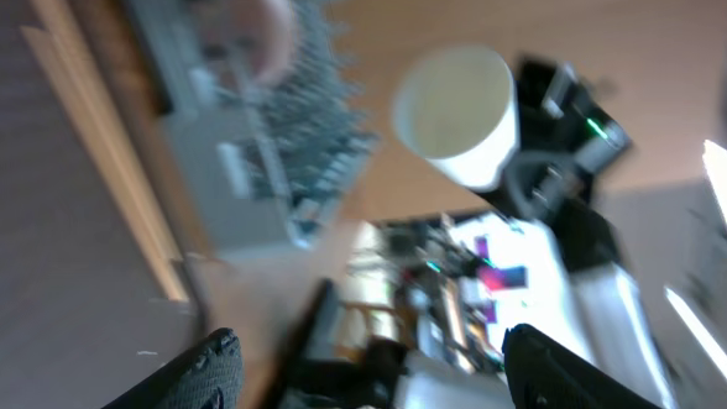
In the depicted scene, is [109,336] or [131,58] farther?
[131,58]

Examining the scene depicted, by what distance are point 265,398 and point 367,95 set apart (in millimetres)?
652

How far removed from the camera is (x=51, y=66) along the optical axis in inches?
11.56

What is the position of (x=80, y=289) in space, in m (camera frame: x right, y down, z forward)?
(-0.207, 0.063, 0.294)

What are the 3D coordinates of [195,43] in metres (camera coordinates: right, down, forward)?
(-0.147, -0.141, 0.352)

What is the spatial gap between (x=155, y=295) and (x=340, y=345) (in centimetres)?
41.1

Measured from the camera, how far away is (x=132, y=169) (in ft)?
1.148

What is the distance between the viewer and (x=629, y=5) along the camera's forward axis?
74.3 cm

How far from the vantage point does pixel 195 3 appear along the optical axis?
0.342m

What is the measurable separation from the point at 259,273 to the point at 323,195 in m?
0.132

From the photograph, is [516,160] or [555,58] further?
[555,58]

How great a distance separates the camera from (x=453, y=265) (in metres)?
2.737

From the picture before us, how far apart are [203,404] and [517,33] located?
884 mm

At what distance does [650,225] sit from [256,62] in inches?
136.14

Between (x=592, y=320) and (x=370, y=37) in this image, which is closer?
(x=592, y=320)

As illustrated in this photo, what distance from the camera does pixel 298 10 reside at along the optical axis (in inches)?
28.95

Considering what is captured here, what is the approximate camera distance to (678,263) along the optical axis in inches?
119.10

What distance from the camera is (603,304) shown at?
0.394 metres

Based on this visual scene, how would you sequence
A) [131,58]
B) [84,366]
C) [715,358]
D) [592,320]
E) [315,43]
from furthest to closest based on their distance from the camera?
1. [715,358]
2. [315,43]
3. [592,320]
4. [131,58]
5. [84,366]

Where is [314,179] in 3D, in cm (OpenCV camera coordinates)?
(-7.3, -3.7, 60.3)

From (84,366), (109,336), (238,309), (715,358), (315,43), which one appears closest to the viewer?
(84,366)

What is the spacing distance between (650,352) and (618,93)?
2.028ft

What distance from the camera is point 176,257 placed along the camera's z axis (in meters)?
0.384
